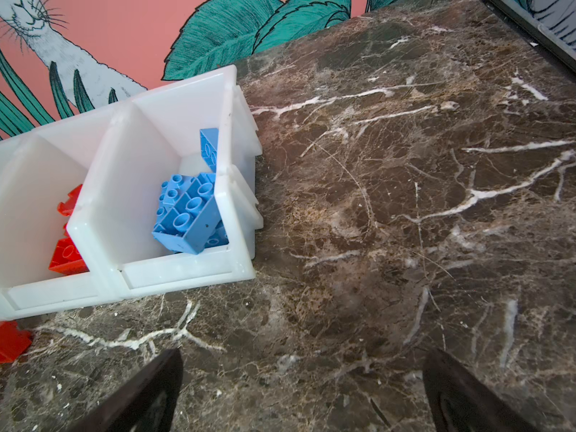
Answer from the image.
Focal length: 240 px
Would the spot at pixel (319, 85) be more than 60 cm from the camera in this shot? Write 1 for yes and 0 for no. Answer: 0
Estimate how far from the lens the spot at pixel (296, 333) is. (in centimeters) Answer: 18.4 cm
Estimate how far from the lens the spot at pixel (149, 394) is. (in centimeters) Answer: 7.6 cm
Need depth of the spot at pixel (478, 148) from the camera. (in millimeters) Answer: 212 mm
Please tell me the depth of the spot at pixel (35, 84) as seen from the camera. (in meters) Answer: 0.440 m
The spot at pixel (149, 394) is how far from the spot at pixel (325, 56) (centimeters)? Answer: 38.1 cm
